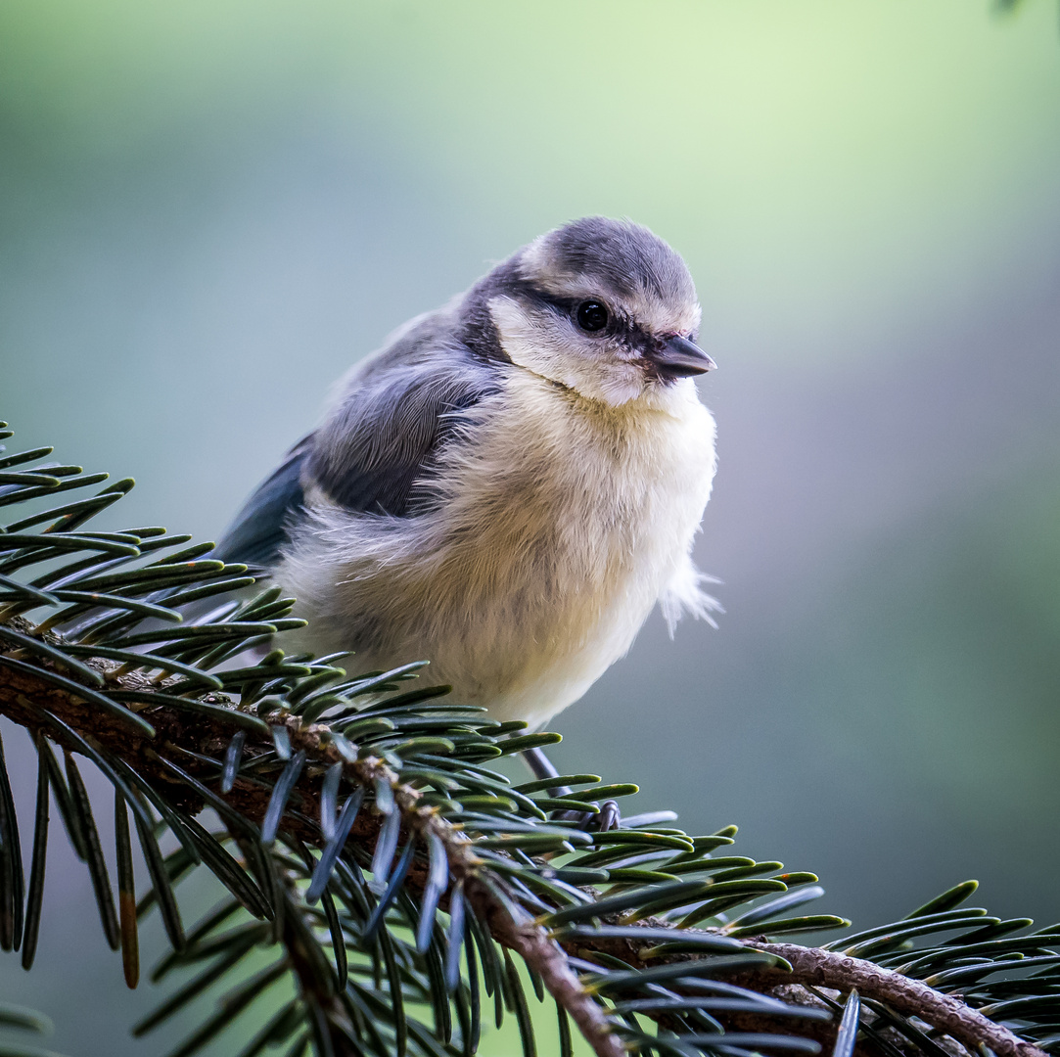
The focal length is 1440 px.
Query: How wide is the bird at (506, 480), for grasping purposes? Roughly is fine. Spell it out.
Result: six centimetres
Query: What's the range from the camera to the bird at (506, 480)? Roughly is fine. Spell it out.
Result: sixteen centimetres
